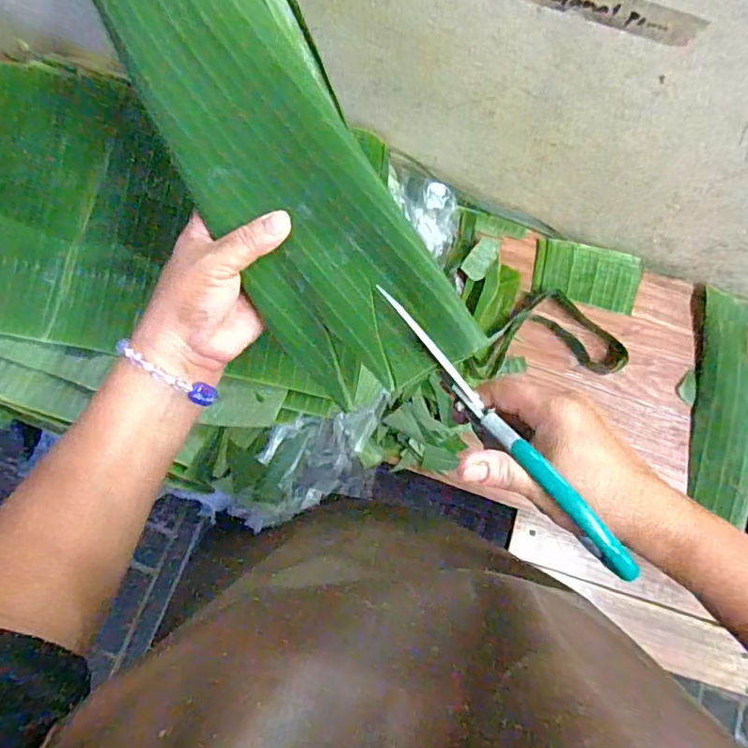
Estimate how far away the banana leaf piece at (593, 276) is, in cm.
61.3
